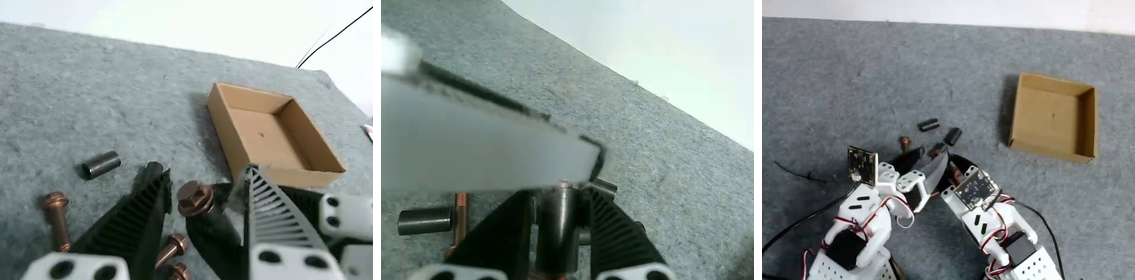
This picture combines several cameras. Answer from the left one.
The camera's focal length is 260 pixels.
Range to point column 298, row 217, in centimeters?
~8.9 cm.

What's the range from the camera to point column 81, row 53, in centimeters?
~38.5 cm.

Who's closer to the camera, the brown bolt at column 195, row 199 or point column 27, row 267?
The brown bolt at column 195, row 199.

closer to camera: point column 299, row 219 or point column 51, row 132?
Point column 299, row 219.

